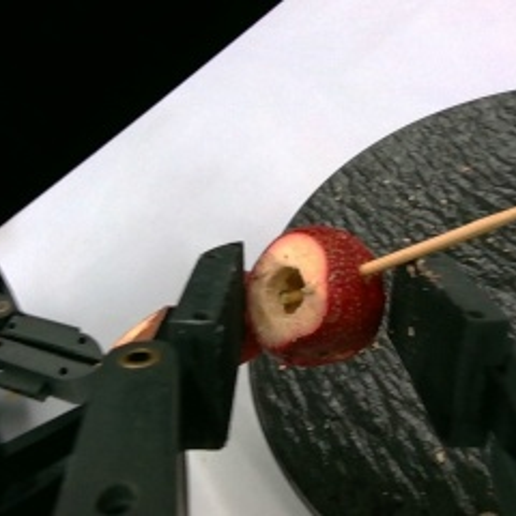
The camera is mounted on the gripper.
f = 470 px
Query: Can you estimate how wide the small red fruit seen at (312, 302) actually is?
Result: 29 mm
